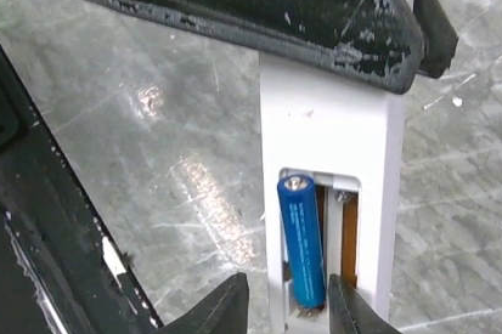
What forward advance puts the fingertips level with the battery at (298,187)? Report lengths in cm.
0.9
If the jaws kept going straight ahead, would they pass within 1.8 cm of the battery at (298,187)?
no
